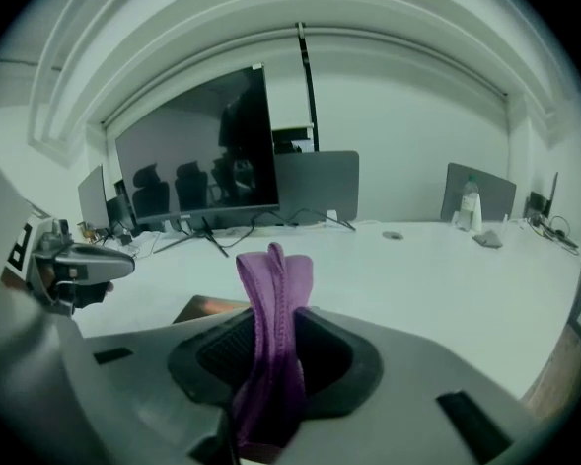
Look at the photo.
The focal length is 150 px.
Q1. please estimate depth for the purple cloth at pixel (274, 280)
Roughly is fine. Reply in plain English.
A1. The distance between the lens and the purple cloth at pixel (274, 280) is 107 millimeters.

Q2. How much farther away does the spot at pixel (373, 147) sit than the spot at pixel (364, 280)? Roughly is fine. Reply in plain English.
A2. Seen from the camera, the spot at pixel (373, 147) lies further off than the spot at pixel (364, 280) by about 388 millimeters.

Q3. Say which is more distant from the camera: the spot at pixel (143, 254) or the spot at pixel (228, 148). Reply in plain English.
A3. Between the spot at pixel (228, 148) and the spot at pixel (143, 254), the one that lies farther from the camera is the spot at pixel (143, 254).

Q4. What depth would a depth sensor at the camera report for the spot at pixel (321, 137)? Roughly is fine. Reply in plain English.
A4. The camera depth at the spot at pixel (321, 137) is 663 millimeters.

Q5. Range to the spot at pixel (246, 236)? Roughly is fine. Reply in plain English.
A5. The distance between the lens and the spot at pixel (246, 236) is 499 millimeters.

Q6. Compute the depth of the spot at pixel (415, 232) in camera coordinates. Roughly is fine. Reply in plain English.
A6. The spot at pixel (415, 232) is at a depth of 434 millimeters.

